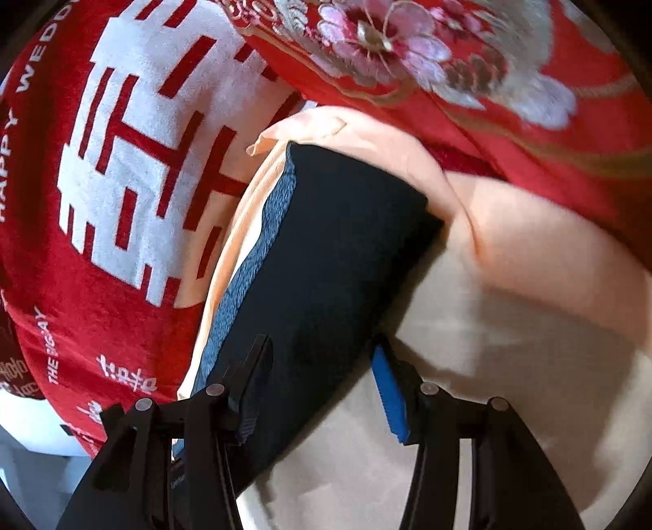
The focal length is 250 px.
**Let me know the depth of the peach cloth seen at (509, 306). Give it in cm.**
7.2 centimetres

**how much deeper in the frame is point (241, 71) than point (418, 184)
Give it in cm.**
7.5 centimetres

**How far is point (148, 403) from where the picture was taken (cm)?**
6.4 centimetres

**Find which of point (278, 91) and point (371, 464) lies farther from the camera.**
Point (278, 91)

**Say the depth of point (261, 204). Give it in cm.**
25.2 centimetres

